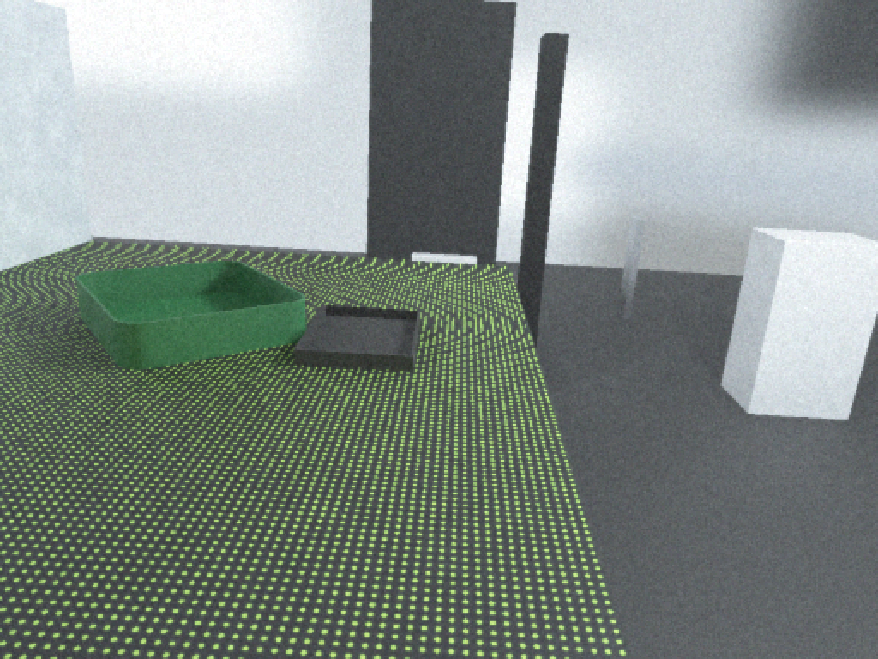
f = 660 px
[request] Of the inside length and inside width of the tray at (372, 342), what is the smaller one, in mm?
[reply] Around 153 mm.
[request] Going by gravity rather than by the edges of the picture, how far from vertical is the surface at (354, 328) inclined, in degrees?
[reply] Around 90°.
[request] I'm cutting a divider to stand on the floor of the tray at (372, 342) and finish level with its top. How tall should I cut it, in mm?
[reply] Around 18 mm.
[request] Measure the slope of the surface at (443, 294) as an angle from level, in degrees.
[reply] Around 0°.
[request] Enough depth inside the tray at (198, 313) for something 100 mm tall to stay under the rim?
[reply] No.
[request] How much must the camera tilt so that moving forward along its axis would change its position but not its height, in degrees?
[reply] Around 18°.
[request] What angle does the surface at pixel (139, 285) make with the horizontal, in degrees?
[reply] Around 90°.
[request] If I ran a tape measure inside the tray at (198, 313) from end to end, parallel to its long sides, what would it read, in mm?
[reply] Around 294 mm.
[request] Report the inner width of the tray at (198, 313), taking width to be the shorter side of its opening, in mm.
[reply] Around 260 mm.
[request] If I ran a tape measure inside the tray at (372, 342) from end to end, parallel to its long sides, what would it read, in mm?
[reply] Around 212 mm.
